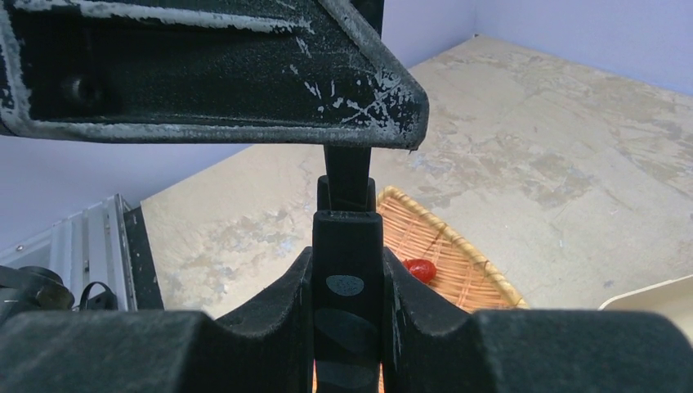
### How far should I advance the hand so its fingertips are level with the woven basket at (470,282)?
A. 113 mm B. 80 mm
B

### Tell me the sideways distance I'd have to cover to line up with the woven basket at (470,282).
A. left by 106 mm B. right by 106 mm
B

